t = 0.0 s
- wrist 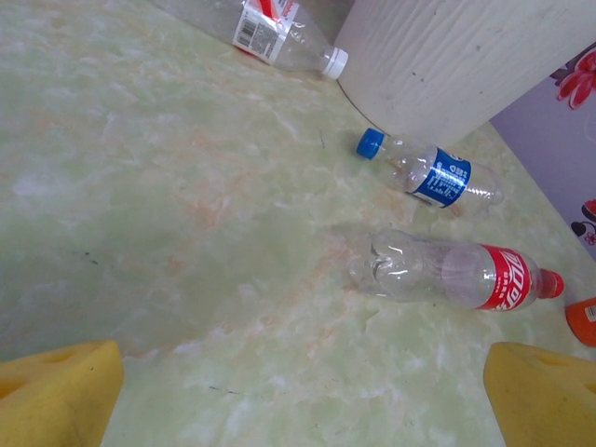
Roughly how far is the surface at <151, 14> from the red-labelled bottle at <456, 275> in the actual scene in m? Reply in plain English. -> Roughly 0.387 metres in a straight line.
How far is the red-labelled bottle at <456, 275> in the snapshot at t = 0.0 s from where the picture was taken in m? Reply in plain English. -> I'd estimate 0.304 metres.
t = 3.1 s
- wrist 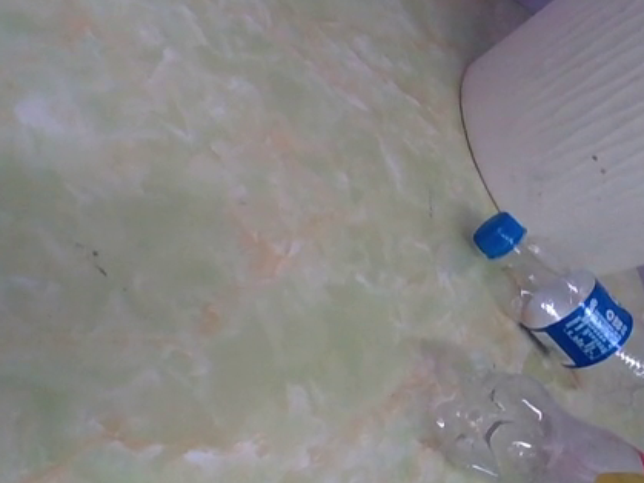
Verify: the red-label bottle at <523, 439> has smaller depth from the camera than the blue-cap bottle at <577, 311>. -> yep
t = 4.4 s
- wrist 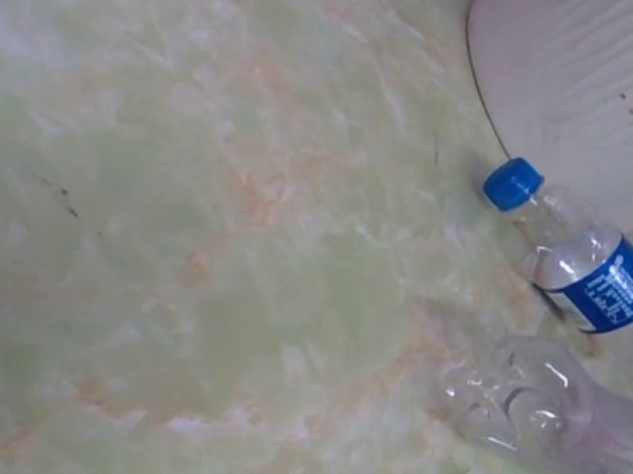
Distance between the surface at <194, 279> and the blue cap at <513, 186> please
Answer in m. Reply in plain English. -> Just about 0.231 metres.
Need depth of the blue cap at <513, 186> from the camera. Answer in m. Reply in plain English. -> Estimated at 0.401 metres.
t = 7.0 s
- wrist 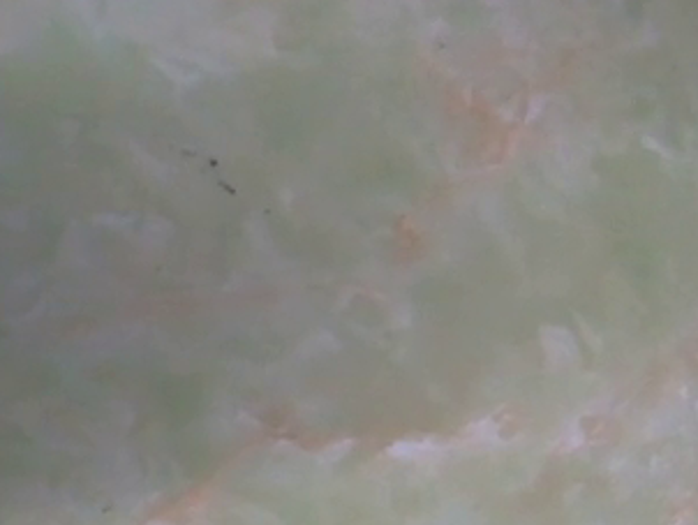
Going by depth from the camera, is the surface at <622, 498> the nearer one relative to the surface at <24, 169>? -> nope
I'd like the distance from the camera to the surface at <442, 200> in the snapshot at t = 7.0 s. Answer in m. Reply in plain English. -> Around 0.261 metres.
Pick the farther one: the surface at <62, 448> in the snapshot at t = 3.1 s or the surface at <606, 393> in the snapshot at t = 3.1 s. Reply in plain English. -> That would be the surface at <606, 393> in the snapshot at t = 3.1 s.
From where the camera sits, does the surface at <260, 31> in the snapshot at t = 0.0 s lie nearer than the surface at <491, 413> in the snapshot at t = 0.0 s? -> nope
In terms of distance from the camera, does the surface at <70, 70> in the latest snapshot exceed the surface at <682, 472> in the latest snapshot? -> nope
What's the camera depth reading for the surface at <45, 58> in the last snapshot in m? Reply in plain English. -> It's roughly 0.227 metres from the lens.
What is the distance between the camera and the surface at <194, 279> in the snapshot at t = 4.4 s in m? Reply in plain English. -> Maybe 0.240 metres.
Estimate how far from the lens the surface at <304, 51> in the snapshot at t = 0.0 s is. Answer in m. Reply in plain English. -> Roughly 0.396 metres.
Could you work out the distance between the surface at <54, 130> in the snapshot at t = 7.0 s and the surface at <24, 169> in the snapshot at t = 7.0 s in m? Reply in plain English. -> ~0.012 metres
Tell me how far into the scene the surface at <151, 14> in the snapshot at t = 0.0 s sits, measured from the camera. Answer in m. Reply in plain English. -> Depth: 0.370 metres.
